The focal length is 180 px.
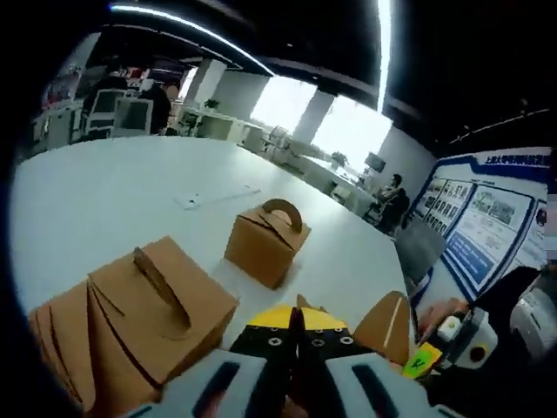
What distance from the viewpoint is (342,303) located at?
0.316 metres

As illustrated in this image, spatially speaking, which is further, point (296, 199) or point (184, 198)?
point (296, 199)

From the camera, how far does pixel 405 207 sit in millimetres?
3297

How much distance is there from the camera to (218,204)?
1.324ft

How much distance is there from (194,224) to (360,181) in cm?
236.4

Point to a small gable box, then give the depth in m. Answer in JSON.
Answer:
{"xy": [266, 239], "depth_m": 0.244}

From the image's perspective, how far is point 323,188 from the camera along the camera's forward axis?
8.980 ft

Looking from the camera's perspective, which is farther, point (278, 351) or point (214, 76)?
point (214, 76)

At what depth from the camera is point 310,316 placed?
0.311 ft

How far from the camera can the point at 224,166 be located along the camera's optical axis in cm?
63.1

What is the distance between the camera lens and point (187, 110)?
2.762 m

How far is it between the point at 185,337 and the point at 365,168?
4531mm

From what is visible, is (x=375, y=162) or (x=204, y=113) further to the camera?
(x=375, y=162)

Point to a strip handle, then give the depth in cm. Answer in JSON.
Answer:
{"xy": [164, 286], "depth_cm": 8.7}

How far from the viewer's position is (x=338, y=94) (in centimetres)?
359.1

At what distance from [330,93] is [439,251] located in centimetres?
424.8

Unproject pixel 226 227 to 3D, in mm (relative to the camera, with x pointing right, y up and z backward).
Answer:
(-130, -6, -349)

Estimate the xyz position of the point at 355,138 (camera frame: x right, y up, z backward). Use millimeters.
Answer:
(1506, 2071, -3858)

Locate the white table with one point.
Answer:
(121, 187)

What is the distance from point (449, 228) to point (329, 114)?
3619 millimetres
